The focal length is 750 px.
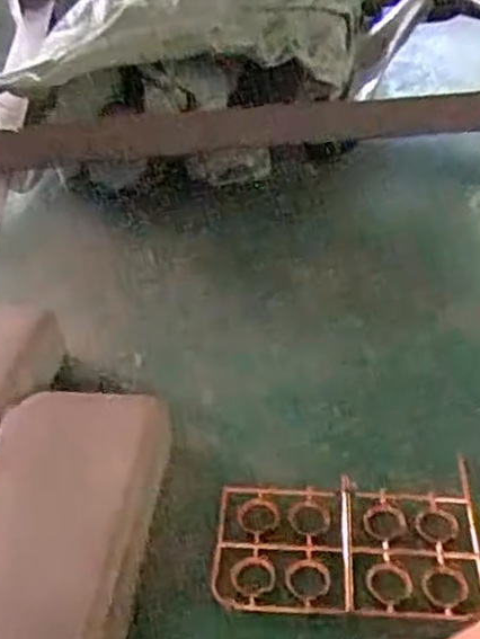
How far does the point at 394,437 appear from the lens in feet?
1.849

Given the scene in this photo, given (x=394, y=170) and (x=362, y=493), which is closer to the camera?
(x=362, y=493)

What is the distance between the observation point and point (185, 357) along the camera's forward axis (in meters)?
0.644

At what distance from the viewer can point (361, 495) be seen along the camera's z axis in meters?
0.510

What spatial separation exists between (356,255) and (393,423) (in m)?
0.220

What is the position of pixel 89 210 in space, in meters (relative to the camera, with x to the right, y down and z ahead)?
(-0.156, -0.114, 0.782)

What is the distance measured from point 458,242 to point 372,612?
0.407 meters

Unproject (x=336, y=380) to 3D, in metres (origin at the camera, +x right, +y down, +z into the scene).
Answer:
(0.080, 0.050, 0.613)

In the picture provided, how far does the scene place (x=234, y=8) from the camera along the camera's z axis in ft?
2.220

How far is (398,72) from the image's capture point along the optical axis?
1069 mm

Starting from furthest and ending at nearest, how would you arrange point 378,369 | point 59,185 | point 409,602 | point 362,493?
point 59,185
point 378,369
point 362,493
point 409,602

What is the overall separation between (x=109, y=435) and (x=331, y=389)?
190 mm

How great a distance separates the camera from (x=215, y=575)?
18.42 inches

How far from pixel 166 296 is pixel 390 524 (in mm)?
297

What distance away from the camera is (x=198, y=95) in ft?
2.536

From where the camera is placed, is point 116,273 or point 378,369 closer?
point 378,369

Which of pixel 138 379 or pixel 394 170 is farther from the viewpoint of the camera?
pixel 394 170

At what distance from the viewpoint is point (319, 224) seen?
30.32 inches

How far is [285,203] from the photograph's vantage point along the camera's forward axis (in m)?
0.799

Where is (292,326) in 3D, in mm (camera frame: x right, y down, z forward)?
(47, 6, 666)

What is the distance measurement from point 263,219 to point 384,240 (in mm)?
131

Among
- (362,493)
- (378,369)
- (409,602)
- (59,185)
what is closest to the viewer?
(409,602)

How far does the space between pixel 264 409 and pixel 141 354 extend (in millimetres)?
124
